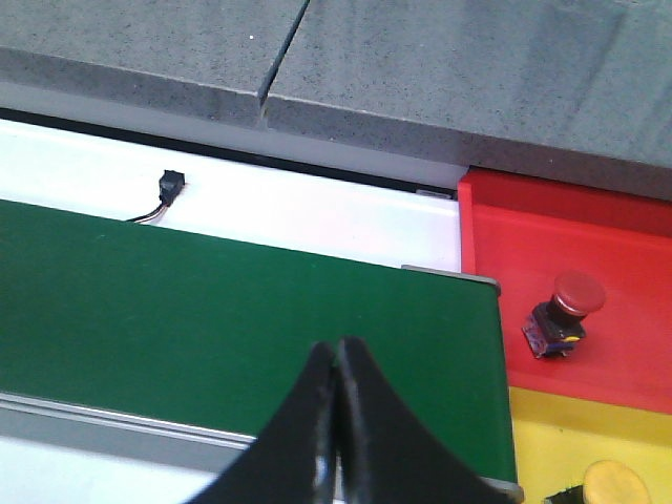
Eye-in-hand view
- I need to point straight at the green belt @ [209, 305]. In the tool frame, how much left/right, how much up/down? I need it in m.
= 0.090 to the left and 0.098 down
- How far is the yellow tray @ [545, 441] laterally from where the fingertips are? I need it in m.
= 0.155 to the right
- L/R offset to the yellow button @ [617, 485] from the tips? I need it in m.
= 0.159 to the right
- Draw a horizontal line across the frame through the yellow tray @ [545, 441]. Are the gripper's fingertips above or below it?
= above
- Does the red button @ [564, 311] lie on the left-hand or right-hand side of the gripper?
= right
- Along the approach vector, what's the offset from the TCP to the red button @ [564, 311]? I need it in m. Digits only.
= 0.260
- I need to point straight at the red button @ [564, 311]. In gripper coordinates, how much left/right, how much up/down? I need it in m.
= 0.173 to the right and 0.121 down
